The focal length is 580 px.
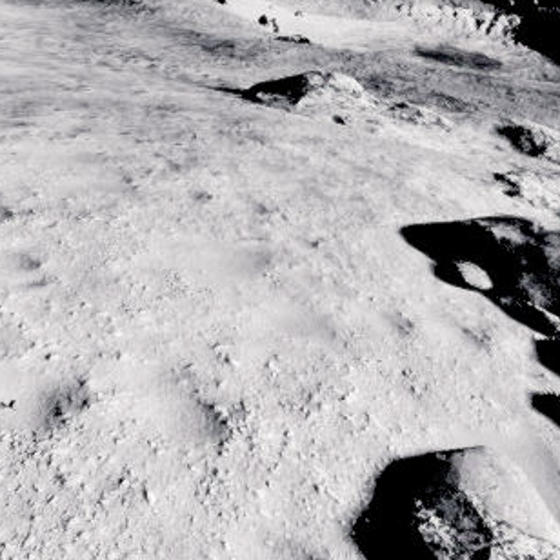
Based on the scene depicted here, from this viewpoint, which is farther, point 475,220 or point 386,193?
point 386,193

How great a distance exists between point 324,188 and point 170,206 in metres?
4.66

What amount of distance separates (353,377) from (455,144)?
2688 centimetres

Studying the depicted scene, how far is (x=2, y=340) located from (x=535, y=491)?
437 cm

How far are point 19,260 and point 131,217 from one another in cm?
213

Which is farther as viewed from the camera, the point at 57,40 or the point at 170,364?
the point at 57,40

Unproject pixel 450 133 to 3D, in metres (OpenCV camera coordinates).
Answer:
(9.62, -8.20, 33.44)

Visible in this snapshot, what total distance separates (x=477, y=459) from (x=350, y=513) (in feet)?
4.08

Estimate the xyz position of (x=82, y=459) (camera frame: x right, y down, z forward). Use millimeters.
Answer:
(-1276, 1165, 3704)

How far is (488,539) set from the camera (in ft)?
12.3

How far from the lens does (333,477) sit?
426cm

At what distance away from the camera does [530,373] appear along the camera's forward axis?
698cm

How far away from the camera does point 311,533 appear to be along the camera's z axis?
3722 mm

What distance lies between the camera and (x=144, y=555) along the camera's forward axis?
3219 mm

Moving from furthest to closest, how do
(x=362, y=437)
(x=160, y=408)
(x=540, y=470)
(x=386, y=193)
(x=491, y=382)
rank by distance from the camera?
(x=386, y=193), (x=491, y=382), (x=540, y=470), (x=362, y=437), (x=160, y=408)

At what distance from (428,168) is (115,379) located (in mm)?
18155

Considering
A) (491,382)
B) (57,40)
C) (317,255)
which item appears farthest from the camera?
(57,40)

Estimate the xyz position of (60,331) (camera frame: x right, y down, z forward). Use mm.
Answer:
(-1867, 451, 4943)

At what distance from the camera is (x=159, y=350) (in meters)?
5.07

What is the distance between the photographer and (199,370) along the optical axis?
495 cm

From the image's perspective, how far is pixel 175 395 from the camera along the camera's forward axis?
14.9 ft

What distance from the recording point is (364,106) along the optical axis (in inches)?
1325

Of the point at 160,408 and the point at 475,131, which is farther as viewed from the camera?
the point at 475,131
